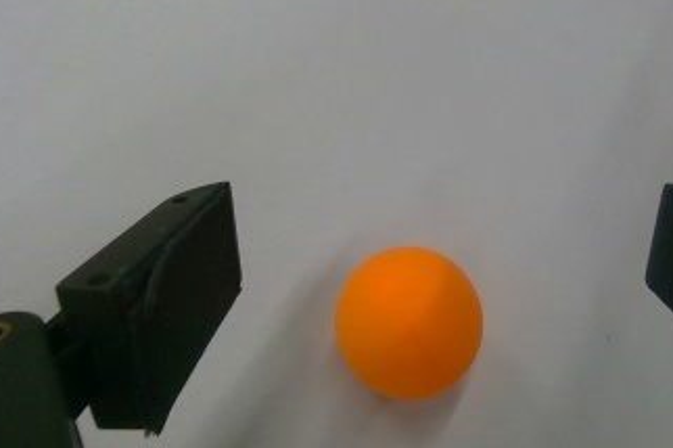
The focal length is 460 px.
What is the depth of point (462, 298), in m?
0.116
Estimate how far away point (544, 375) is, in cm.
14.2
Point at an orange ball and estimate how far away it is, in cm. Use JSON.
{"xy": [408, 323], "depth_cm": 11.0}
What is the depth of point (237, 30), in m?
0.206
